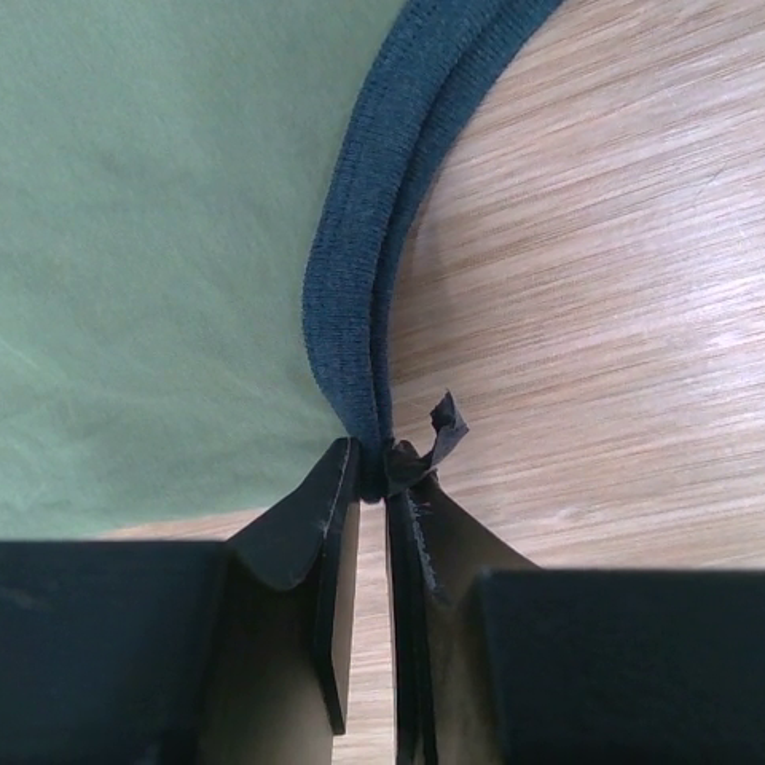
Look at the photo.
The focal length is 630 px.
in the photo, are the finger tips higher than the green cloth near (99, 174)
No.
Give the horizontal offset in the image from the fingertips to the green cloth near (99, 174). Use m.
About 0.074 m to the left.
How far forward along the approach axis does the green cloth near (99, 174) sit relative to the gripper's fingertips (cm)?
Approx. 6.7 cm.
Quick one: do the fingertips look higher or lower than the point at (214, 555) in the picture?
The fingertips are higher in the picture.
